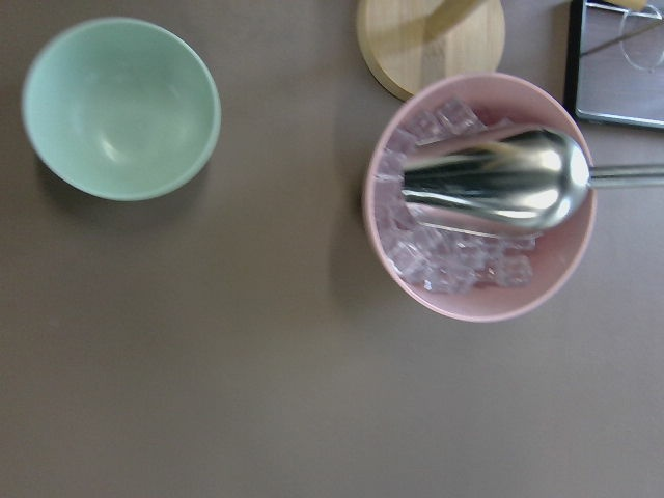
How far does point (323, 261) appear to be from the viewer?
45.4cm

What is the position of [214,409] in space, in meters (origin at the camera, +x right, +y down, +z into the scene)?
(-0.108, 0.146, 0.434)

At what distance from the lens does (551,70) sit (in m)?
0.509

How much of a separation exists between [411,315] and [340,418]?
0.120 meters

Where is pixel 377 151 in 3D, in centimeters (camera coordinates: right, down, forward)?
(3.4, -7.4, 37.2)

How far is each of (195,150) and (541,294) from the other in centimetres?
32.2

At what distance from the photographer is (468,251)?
42.4 centimetres

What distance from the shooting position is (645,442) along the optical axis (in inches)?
21.46

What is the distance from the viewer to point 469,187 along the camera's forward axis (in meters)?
0.380

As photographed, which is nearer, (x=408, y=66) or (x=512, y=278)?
(x=512, y=278)

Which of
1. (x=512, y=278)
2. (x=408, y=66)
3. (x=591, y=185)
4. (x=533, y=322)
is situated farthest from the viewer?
(x=533, y=322)

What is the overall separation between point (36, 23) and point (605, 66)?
0.555 m

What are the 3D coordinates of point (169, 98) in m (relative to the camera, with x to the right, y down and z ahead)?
(-0.138, -0.127, 0.406)

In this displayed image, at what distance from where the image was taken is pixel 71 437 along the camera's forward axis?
40.6 cm

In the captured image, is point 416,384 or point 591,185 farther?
point 416,384

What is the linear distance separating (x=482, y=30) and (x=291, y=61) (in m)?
0.197

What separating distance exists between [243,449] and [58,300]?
208 mm

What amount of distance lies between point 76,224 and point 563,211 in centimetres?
40.3

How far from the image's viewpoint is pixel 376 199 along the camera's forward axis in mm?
392

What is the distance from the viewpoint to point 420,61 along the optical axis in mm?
463

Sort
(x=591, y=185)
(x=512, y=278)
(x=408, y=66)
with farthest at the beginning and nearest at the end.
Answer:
(x=408, y=66) → (x=512, y=278) → (x=591, y=185)

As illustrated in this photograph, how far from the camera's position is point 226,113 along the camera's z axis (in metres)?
0.432

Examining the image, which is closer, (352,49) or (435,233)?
(435,233)
